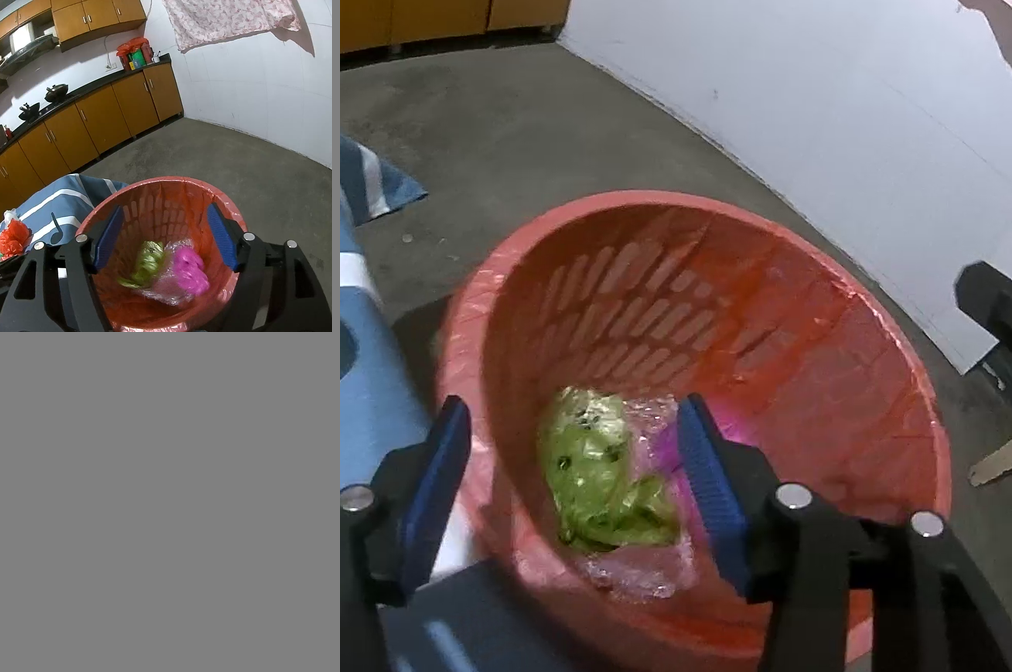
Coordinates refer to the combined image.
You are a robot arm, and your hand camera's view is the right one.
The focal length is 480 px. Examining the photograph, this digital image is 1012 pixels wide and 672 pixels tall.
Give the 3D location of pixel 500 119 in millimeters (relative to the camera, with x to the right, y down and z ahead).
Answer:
(-478, -612, 1170)

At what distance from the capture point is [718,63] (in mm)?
1294

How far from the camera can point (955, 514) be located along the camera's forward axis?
87.7cm

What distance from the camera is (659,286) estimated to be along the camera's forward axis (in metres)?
0.336

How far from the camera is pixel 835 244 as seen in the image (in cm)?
132.7

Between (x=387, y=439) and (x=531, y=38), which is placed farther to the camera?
(x=531, y=38)

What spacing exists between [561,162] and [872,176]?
2.749 feet

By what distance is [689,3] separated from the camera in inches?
48.74

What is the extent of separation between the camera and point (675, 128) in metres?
1.464

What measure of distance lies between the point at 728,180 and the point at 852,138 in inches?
15.49

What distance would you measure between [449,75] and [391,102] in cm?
27.1

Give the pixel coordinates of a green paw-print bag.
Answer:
(602, 474)

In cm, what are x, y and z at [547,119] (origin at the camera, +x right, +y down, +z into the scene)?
(-35.9, -63.5, 125.0)

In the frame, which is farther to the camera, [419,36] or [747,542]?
[419,36]

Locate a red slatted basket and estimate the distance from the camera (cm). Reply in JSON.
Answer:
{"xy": [872, 328], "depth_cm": 30.0}

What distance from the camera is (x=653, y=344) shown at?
375mm

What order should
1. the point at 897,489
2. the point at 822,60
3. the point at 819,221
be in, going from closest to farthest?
the point at 897,489 → the point at 822,60 → the point at 819,221

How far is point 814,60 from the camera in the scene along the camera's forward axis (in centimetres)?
110.7

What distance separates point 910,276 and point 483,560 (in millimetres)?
1319
